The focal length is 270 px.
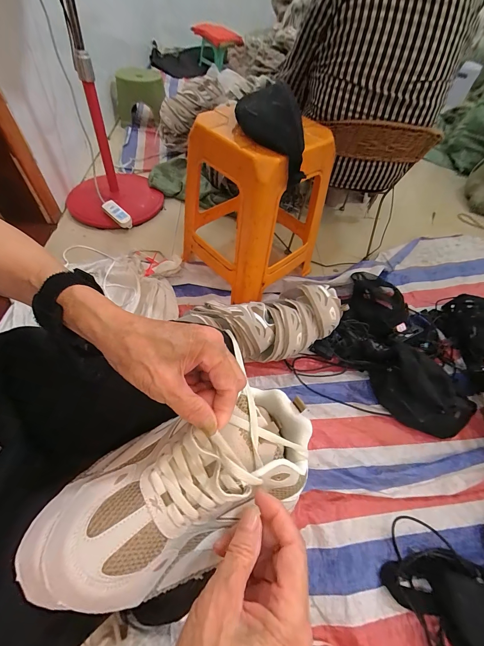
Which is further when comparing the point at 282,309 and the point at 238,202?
the point at 238,202

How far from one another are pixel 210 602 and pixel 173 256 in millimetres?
958

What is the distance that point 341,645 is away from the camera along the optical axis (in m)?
0.510

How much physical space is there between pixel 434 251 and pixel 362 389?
2.682 ft

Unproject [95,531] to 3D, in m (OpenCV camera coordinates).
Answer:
(-0.114, 0.163, 0.214)

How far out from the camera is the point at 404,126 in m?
0.737

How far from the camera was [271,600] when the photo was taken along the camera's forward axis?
0.175 m

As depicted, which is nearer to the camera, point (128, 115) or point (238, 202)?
point (238, 202)

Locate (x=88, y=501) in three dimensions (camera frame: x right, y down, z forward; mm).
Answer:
(-131, 152, 234)

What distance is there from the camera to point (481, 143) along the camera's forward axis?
64.74 inches

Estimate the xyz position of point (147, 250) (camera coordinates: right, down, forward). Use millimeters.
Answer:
(-359, -274, 1047)

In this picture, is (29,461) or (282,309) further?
(282,309)

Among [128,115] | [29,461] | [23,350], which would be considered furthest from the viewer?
[128,115]

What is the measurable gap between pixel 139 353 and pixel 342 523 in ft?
2.168

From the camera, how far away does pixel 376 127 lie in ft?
2.474

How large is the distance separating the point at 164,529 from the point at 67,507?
86 mm

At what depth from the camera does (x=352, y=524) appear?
24.28 inches

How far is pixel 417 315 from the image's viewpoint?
914 millimetres

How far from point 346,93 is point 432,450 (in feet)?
3.165

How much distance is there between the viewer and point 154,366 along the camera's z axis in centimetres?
20.7

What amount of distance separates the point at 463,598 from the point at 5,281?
0.897 m

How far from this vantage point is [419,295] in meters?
1.066

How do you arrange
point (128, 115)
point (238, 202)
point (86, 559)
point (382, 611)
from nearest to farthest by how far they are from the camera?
point (86, 559)
point (382, 611)
point (238, 202)
point (128, 115)
